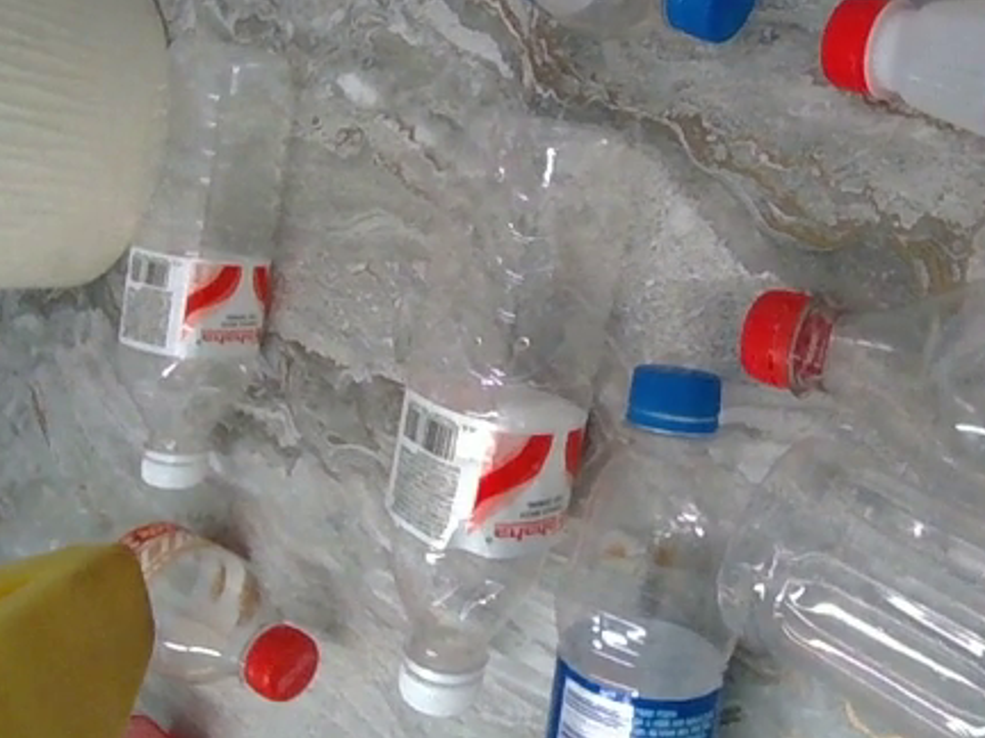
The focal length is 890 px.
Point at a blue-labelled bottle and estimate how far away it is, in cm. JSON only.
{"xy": [646, 645], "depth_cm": 28.4}
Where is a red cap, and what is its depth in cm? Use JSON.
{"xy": [281, 666], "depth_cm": 39.0}
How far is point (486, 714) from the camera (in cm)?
36.9
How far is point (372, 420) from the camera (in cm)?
42.2
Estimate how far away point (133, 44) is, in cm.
52.1
